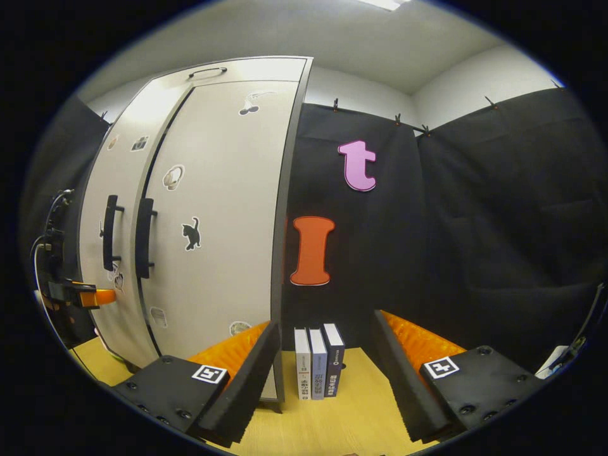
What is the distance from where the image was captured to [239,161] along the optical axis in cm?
31.2

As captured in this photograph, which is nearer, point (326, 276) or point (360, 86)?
point (326, 276)

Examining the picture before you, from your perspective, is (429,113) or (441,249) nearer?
(441,249)

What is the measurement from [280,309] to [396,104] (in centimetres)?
188.9

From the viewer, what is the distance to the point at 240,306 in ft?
0.962

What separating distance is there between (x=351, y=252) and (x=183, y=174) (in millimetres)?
783

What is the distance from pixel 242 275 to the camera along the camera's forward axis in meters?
0.299

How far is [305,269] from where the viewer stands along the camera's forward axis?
2.813 ft

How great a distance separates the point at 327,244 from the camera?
89.9cm

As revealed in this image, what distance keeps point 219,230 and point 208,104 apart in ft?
0.994

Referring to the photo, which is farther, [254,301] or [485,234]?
[485,234]

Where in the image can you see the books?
[319,371]

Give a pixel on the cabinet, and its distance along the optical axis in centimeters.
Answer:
(251, 202), 31.1 centimeters

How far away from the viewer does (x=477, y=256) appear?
0.607 metres

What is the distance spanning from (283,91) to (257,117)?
99 millimetres

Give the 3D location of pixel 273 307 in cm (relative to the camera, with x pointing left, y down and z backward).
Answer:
(5.2, 14.5, -30.2)

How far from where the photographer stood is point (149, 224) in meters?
0.246

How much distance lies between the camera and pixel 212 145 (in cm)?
30.7

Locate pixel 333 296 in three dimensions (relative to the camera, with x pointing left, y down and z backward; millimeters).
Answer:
(-133, 357, -881)
